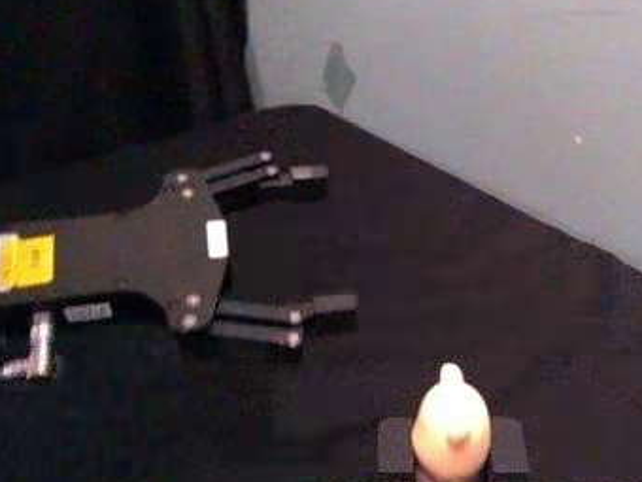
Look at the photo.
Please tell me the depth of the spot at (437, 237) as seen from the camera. Somewhere near 56.4 centimeters.
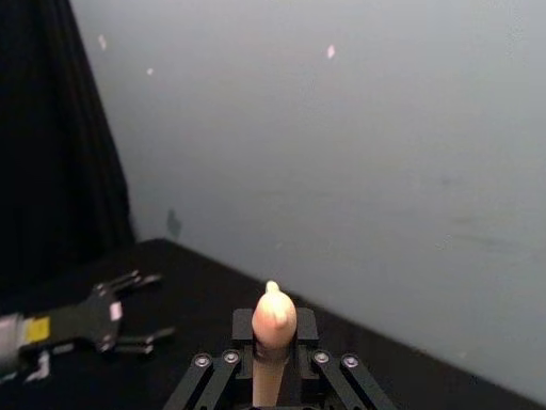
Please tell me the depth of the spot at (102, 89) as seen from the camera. Somewhere near 96.1 centimeters.
